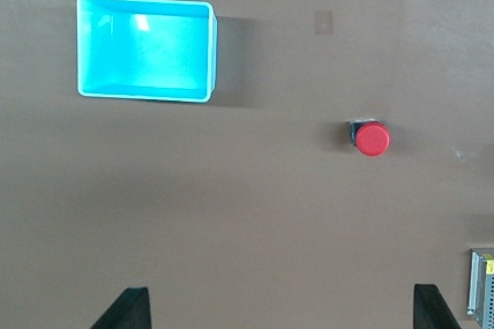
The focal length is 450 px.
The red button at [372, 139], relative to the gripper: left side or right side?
right

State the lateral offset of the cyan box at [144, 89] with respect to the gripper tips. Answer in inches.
left: 7.6 in

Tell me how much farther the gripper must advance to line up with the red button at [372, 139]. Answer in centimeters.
approx. 34.3 cm

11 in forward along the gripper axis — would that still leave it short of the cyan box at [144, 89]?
yes

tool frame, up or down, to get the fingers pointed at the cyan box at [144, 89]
up

